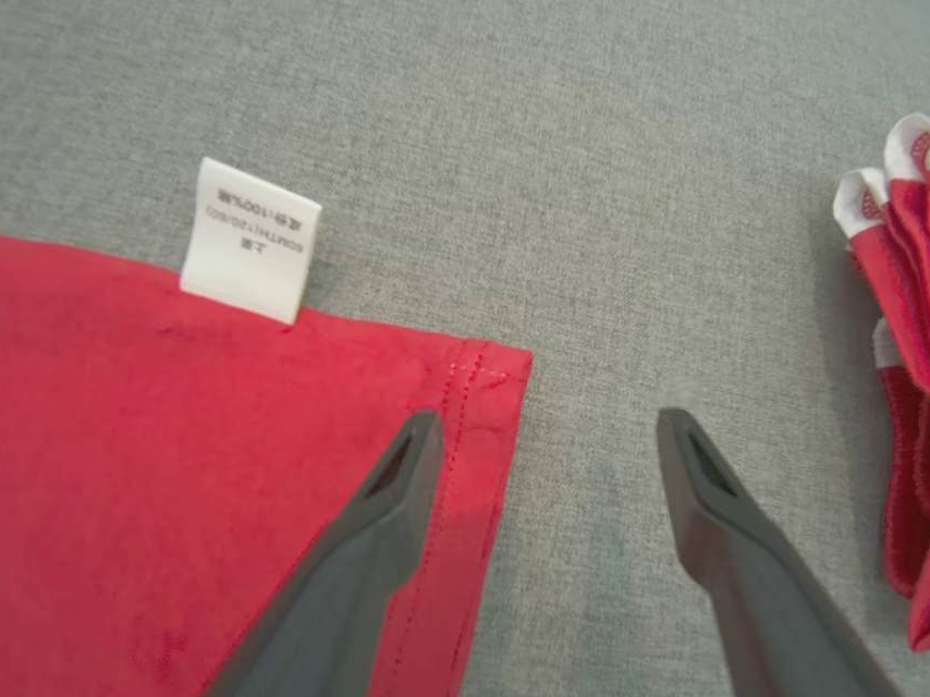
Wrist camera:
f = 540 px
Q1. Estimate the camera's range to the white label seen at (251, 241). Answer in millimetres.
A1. 121 mm

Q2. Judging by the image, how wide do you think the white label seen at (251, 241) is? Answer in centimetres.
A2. 2.7 cm

